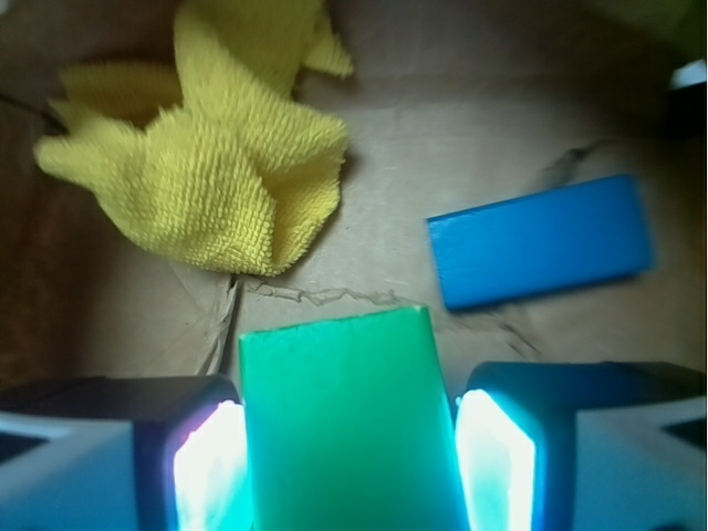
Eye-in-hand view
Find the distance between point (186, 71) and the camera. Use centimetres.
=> I'd estimate 10.7 cm.
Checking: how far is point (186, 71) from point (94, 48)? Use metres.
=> My estimate is 0.045 m.
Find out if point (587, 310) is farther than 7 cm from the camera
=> yes
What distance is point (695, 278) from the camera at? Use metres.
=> Somewhere near 0.104 m.
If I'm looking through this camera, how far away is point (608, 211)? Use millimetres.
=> About 104 mm from the camera.
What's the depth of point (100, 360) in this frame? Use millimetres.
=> Looks like 155 mm.
